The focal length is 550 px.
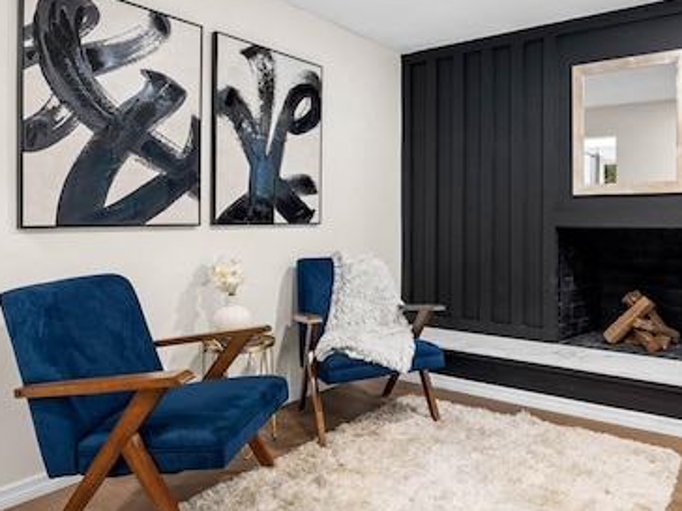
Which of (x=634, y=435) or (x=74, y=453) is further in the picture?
(x=634, y=435)

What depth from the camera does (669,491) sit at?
2.14m

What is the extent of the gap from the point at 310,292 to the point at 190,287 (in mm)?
706

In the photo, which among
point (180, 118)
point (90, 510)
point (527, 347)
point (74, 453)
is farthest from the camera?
point (527, 347)

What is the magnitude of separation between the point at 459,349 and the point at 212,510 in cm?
185

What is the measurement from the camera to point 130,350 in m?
2.43

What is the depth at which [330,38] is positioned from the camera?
3793mm

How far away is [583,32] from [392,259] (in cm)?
219

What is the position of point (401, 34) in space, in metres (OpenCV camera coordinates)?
(0.46, -1.63, 3.92)

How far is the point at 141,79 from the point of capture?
111 inches

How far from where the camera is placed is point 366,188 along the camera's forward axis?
13.7ft

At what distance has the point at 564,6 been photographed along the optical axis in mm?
3208

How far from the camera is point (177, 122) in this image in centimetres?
296

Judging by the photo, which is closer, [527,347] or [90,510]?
[90,510]

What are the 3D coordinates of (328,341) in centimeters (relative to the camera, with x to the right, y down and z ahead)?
(-4, 45, 302)

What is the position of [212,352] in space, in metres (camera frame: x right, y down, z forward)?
(-0.64, 0.50, 3.06)

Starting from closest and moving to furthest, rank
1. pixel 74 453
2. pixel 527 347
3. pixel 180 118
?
pixel 74 453
pixel 180 118
pixel 527 347

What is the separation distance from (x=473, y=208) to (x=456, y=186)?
23 cm

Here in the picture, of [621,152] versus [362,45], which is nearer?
[621,152]

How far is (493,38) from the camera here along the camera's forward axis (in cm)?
383

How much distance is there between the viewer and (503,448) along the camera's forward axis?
2.67 m

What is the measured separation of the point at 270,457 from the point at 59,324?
1052 mm

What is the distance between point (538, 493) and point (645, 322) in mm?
1877
